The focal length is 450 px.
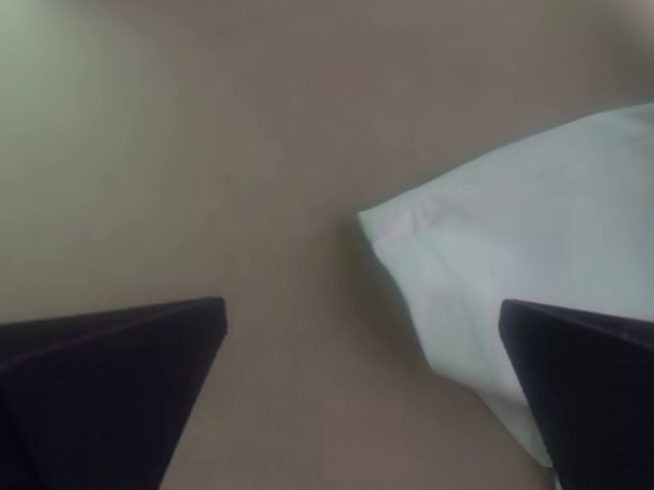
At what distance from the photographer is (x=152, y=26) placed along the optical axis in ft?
0.712

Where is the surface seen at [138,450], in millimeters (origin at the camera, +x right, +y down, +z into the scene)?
(-36, 40, 74)

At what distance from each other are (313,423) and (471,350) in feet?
0.248

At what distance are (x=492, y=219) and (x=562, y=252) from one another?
0.040 metres

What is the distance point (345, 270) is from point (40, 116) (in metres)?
0.191

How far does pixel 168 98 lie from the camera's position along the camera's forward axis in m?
0.209

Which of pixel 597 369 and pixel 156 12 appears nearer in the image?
pixel 597 369

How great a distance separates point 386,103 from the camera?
0.206 m

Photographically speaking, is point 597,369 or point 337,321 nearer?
point 597,369

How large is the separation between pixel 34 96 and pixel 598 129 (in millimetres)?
319

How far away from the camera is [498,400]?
18.3 cm

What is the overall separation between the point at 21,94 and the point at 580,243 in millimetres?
322

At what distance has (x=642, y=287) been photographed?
18.5 centimetres

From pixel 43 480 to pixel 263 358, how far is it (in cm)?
14.1

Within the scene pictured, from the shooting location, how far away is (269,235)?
197 mm

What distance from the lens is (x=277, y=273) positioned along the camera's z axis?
194 mm

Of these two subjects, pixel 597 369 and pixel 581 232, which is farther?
pixel 581 232

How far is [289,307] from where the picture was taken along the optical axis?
19.2cm

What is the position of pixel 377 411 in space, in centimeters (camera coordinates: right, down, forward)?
(2.1, 7.3, 18.4)

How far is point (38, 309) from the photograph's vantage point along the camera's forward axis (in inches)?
7.57

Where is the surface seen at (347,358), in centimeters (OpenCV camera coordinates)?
(0.8, 4.9, 18.8)
